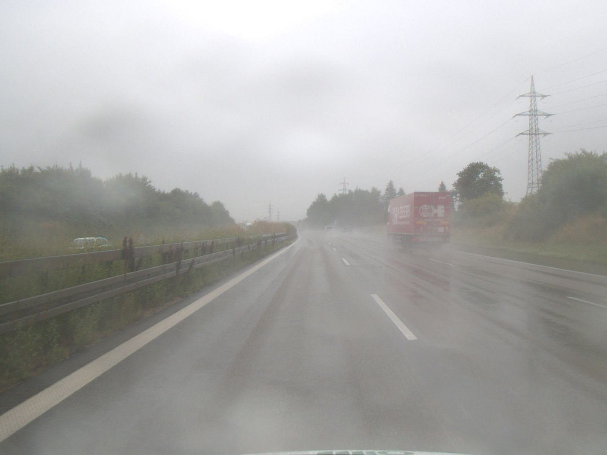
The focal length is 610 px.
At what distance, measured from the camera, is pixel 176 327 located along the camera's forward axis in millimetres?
9887

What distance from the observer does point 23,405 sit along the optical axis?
5.62 m

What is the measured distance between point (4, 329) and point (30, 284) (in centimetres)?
156

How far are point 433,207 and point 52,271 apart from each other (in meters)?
36.2

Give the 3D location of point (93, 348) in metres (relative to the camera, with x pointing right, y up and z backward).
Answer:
(-2.75, -1.52, -8.21)

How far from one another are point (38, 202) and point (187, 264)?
57374 mm

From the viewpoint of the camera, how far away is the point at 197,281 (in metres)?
16.3

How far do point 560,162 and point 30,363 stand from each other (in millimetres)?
48998

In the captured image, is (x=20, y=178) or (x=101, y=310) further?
(x=20, y=178)

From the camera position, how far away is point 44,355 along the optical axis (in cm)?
726

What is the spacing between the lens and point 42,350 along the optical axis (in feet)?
23.6

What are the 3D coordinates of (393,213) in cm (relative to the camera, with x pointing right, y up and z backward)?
(633, 94, -4253)

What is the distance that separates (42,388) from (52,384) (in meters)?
0.17

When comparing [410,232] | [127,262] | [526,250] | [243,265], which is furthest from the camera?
[410,232]

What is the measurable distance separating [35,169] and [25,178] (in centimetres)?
306

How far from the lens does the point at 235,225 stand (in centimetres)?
3595

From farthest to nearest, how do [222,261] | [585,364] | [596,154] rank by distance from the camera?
[596,154] → [222,261] → [585,364]

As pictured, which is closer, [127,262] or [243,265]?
[127,262]

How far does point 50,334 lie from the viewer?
7.77 meters

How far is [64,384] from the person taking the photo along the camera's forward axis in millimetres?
6224

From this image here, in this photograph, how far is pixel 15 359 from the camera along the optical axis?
748cm

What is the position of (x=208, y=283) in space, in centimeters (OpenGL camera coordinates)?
(-260, -147, -1686)
